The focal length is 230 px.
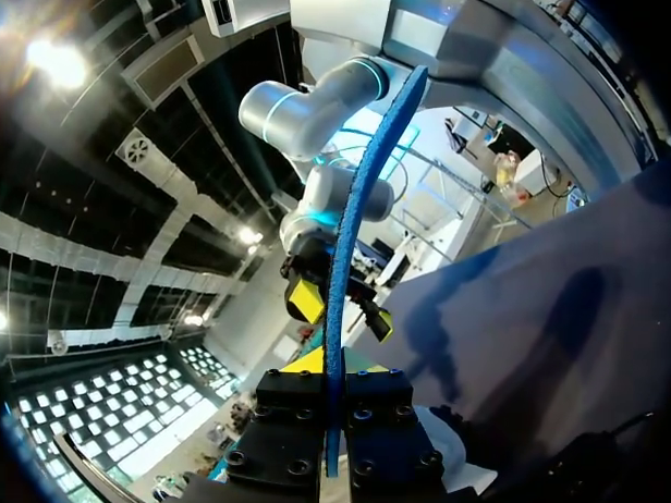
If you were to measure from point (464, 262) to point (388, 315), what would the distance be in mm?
299

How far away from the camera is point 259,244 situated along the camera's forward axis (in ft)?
24.51

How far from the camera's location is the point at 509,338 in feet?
0.62

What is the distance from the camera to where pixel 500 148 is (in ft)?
5.52

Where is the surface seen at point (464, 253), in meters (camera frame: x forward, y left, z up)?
(2.418, -1.521, -0.008)

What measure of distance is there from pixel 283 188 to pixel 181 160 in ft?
12.32

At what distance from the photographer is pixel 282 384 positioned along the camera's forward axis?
7.3cm

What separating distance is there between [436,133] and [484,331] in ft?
10.39

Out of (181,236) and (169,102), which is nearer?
(169,102)

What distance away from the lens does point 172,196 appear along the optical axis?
13.439 ft

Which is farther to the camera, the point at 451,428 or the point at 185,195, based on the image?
the point at 185,195

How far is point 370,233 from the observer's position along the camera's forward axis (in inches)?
176.69

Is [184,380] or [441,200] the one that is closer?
[441,200]

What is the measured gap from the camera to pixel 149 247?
410.3cm

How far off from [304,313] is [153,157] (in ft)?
16.32

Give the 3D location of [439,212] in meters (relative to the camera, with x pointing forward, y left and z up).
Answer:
(3.584, -1.755, 0.665)

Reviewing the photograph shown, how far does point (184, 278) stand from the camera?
221.06 inches

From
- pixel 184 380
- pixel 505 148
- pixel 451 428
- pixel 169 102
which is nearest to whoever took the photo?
pixel 451 428

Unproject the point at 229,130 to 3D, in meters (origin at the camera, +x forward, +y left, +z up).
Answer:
(4.373, 2.430, 2.820)

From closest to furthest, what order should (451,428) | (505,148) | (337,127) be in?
1. (451,428)
2. (337,127)
3. (505,148)

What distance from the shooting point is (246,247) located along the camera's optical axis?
7.44 meters

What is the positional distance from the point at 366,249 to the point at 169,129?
182.62 inches

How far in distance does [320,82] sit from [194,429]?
8196 mm
